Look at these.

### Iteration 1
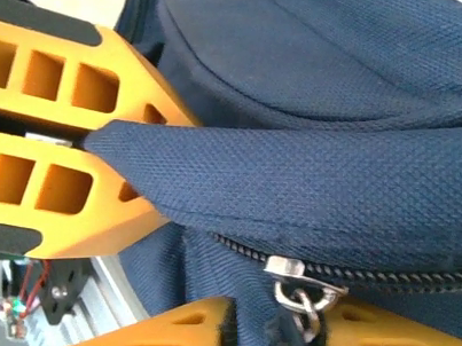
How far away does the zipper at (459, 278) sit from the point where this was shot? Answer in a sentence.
The camera is separated from the zipper at (459, 278) by 2.7in.

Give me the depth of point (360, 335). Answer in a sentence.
From the viewpoint of this photo, point (360, 335) is 2.8in away.


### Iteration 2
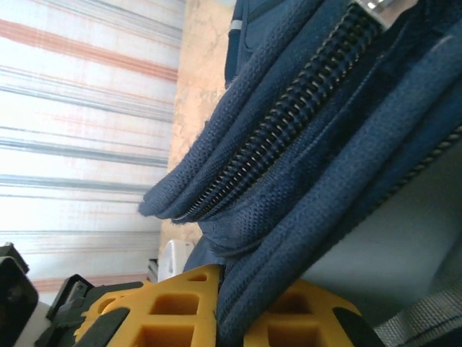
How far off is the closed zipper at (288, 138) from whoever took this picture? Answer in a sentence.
The depth of the closed zipper at (288, 138) is 2.5in.


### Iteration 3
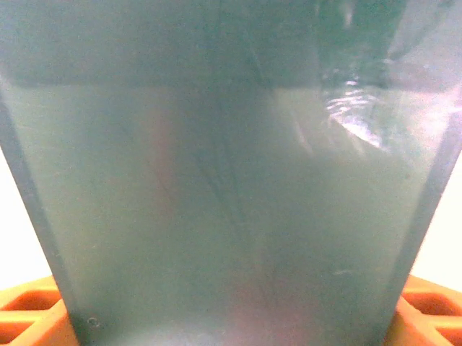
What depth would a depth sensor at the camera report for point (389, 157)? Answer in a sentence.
The camera is separated from point (389, 157) by 1.7in.

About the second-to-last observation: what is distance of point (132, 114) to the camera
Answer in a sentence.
The picture puts point (132, 114) at a depth of 26.6in.

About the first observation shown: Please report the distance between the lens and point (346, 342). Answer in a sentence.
The camera is separated from point (346, 342) by 2.8in.

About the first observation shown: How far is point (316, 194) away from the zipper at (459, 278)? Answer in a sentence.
The vector from point (316, 194) to the zipper at (459, 278) has a length of 1.1in.

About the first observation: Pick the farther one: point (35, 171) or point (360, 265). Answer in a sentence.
Between point (35, 171) and point (360, 265), the more distant from the lens is point (35, 171).

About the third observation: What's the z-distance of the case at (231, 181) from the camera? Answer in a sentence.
The z-distance from the camera to the case at (231, 181) is 1.8in.

